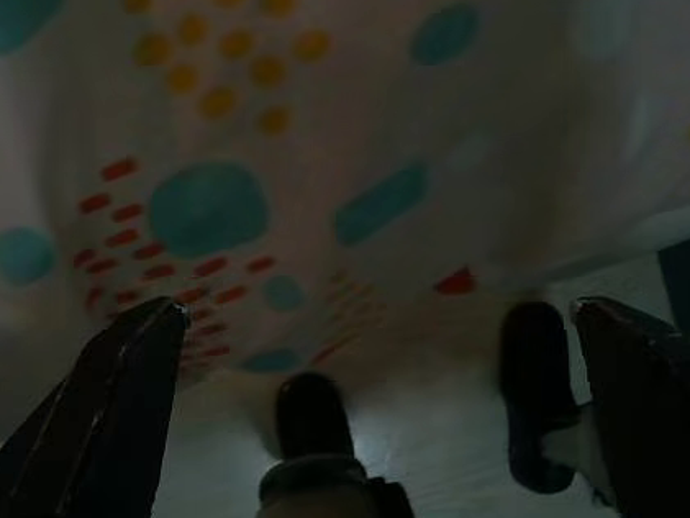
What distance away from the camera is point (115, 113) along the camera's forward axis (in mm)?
160

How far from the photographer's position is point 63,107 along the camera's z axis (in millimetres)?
154

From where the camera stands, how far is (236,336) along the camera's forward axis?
0.711ft

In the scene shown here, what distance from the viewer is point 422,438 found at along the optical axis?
30.10 inches

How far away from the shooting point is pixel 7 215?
0.513ft

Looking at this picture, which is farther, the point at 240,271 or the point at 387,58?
the point at 240,271

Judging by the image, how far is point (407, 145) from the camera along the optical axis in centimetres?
17.9

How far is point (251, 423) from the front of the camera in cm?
65.3

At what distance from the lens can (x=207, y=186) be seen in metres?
0.176

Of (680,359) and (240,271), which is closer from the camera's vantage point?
(680,359)

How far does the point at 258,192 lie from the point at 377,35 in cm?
5.2

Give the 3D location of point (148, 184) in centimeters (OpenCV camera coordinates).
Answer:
(-5.1, -2.0, 17.2)

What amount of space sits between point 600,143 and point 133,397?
0.160m

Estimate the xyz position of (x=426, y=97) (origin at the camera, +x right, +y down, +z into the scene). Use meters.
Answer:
(0.021, -0.041, 0.169)

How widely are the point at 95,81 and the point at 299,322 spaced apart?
0.101 metres

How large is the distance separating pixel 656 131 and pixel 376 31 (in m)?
0.098

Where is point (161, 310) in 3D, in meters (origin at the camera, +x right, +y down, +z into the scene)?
(-0.028, 0.008, 0.101)

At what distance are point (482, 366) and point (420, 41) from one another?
0.639 m

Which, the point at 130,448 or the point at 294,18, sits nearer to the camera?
the point at 130,448

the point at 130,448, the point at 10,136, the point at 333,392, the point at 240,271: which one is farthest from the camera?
the point at 333,392

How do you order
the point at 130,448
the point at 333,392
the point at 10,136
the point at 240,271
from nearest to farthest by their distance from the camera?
1. the point at 130,448
2. the point at 10,136
3. the point at 240,271
4. the point at 333,392

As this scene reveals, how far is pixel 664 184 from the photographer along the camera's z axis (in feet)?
0.717
